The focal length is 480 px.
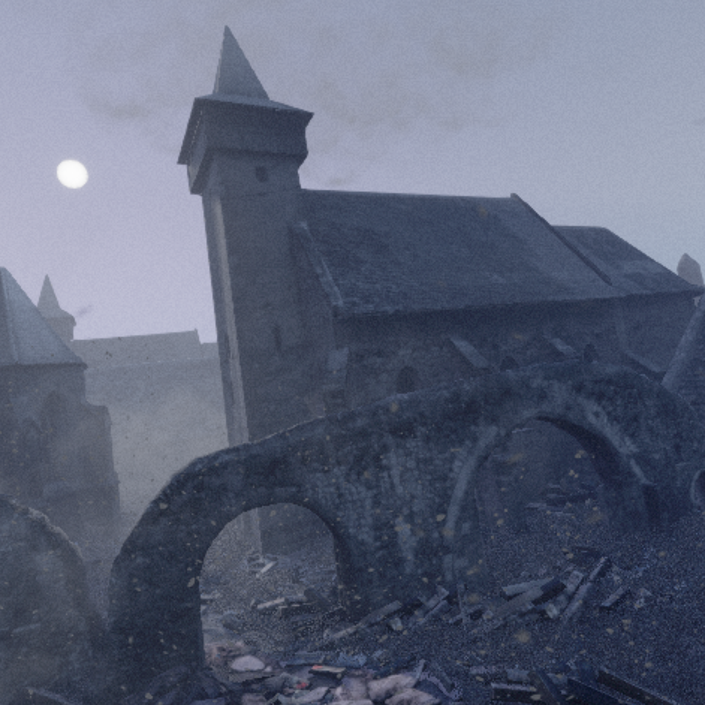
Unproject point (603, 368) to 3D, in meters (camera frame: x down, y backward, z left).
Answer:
(0.39, -13.04, -6.67)

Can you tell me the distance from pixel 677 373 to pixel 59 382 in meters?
24.4

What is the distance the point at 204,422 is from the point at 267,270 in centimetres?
2166

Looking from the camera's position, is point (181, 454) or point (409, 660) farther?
point (181, 454)

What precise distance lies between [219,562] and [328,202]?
13.6m

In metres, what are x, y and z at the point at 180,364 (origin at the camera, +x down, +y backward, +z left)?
(0.89, -39.84, 14.50)

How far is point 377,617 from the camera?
9.51 metres

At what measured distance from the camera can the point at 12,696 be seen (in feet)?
28.1

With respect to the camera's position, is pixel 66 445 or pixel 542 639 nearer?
pixel 542 639

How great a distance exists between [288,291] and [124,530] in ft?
41.2

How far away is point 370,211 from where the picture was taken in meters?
19.8

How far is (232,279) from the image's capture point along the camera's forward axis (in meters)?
16.0

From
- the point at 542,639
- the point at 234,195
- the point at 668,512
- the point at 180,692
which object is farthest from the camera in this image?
the point at 234,195

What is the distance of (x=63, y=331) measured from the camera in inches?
1813

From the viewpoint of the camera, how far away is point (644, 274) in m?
23.3

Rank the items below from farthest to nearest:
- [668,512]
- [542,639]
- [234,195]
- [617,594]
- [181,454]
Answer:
[181,454] > [234,195] > [668,512] > [617,594] > [542,639]

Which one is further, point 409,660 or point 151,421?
point 151,421

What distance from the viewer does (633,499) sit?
12.9 m

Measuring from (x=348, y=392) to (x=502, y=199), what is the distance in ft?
51.9

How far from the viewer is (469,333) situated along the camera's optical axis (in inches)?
668

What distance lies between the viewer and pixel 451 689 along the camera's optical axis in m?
7.84

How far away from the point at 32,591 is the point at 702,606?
1223cm

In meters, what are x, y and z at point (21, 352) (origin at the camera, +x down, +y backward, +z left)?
(-0.05, -18.29, 12.95)
